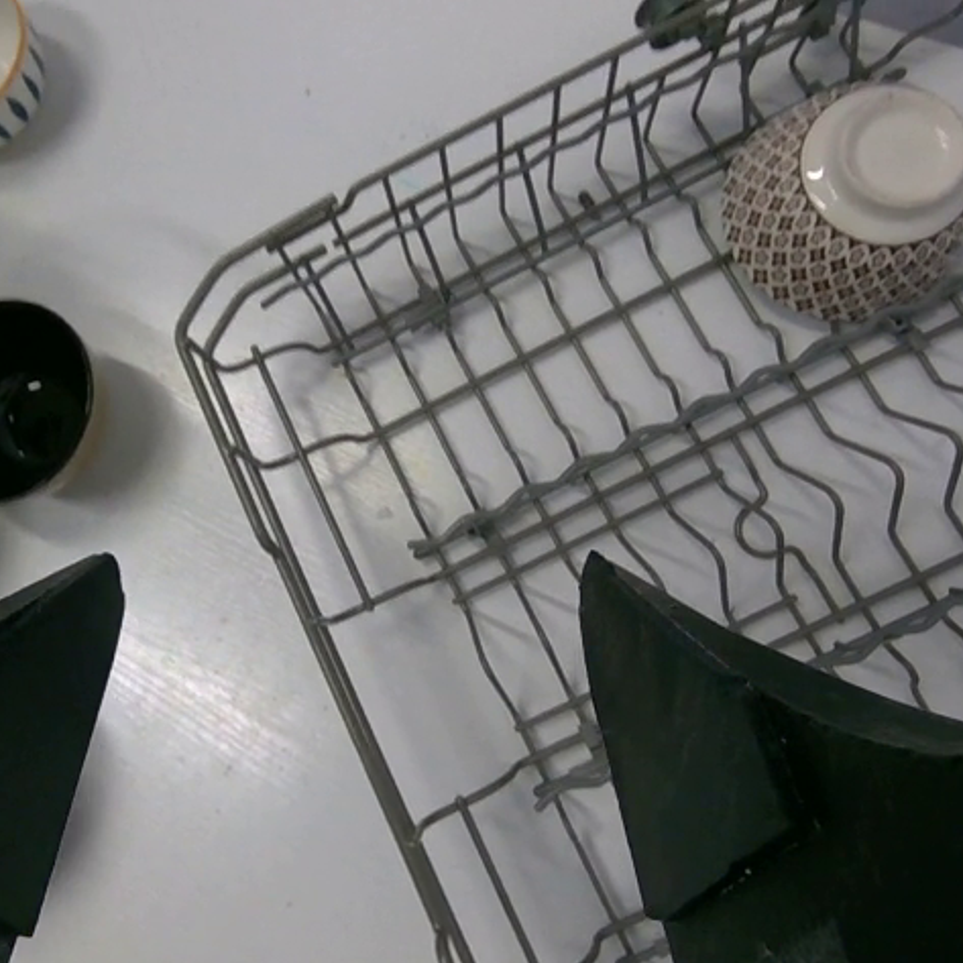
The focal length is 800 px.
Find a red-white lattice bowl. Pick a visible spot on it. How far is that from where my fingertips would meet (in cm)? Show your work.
Where the fingertips would meet: pixel (345, 577), depth: about 14.9 cm
Red-white lattice bowl: pixel (852, 198), depth: about 35.0 cm
Forward = object depth - fingertip depth = 35.0 - 14.9 = 20.1 cm
Right of the fingertips: about 21.6 cm
Down from the fingertips: about -14.2 cm
Total distance = sqrt(forward^2 + right^2 + down^2) = sqrt(20.1^2 + 21.6^2 + (-14.2)^2) = 32.7 cm
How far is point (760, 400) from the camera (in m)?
0.407
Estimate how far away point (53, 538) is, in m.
0.468
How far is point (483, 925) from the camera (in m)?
0.392
